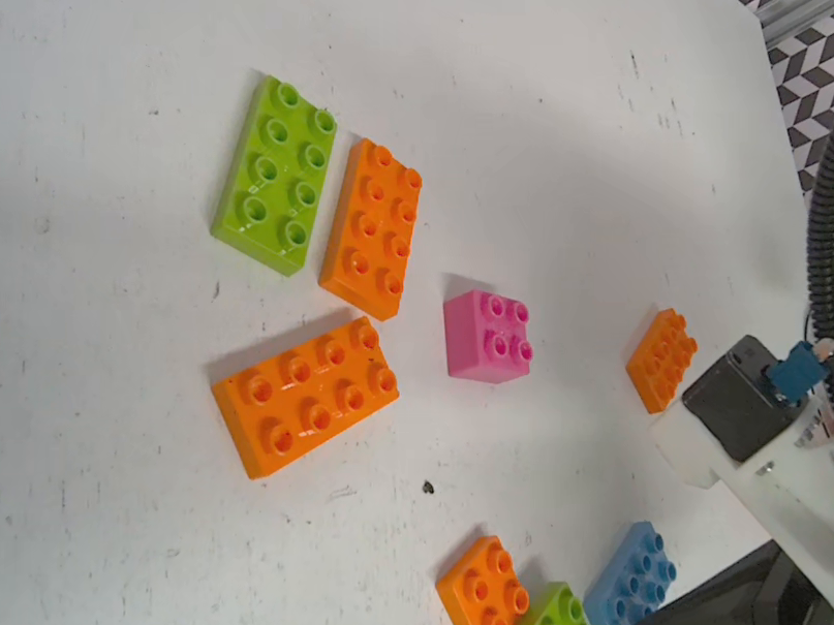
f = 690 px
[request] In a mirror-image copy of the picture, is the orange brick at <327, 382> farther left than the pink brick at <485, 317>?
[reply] no
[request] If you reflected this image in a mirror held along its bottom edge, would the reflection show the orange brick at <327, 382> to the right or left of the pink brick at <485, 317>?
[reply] left
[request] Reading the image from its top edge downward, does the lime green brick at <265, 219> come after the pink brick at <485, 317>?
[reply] no
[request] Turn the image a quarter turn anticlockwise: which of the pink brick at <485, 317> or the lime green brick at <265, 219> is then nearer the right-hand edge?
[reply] the pink brick
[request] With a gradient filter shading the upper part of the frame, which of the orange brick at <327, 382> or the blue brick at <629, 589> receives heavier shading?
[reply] the orange brick
